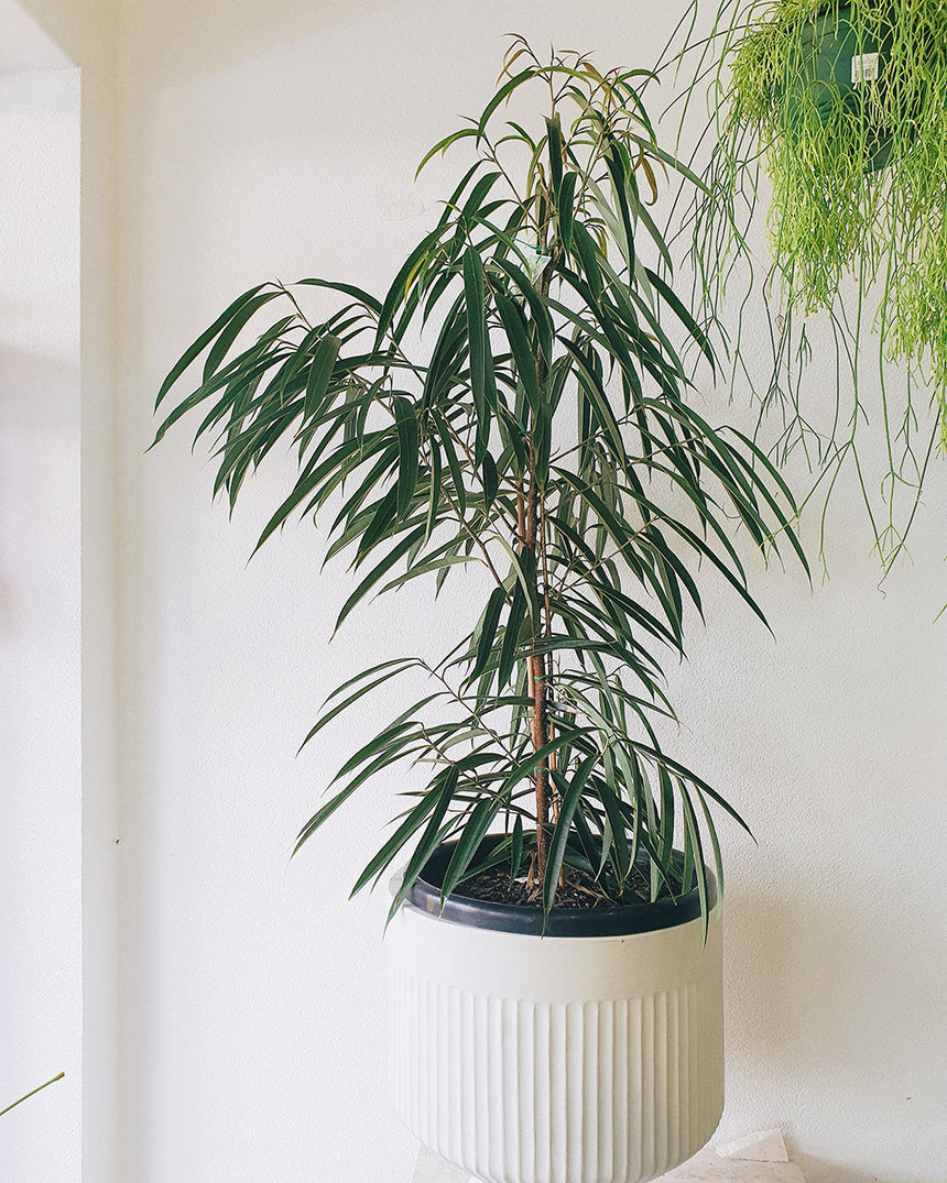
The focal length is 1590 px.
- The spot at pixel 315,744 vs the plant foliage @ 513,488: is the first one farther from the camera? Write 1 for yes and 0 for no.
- 1
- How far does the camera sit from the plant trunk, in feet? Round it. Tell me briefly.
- Somewhere near 5 feet.
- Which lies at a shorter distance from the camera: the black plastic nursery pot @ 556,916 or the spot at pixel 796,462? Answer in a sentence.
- The black plastic nursery pot @ 556,916 sits closer.
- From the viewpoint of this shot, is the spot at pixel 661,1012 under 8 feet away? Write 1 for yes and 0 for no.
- 1
